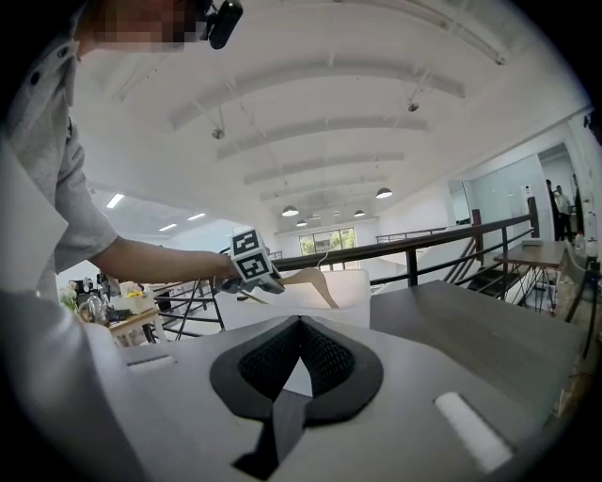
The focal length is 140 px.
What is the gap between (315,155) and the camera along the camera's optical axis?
388.2 cm

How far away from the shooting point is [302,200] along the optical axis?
6.45 m

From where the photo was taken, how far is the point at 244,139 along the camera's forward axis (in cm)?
279.5

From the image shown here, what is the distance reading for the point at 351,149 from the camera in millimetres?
3674

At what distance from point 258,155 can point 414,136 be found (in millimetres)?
4541

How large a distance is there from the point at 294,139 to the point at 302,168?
1118 mm

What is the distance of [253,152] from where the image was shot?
10.895 feet

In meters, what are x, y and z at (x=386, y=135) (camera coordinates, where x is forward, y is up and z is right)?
(3.027, 3.041, 2.284)

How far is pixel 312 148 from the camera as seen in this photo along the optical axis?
354.5cm

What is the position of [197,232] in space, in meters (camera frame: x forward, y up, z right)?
(5.346, 0.579, -4.590)

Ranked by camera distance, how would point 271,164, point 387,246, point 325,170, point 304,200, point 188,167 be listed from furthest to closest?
1. point 304,200
2. point 325,170
3. point 271,164
4. point 188,167
5. point 387,246

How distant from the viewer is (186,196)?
2348 mm

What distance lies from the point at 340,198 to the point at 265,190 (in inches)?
138.65

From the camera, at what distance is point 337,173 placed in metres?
4.78

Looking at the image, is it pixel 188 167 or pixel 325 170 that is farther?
pixel 325 170

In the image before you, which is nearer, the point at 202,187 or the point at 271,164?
the point at 202,187

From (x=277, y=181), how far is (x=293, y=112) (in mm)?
2548
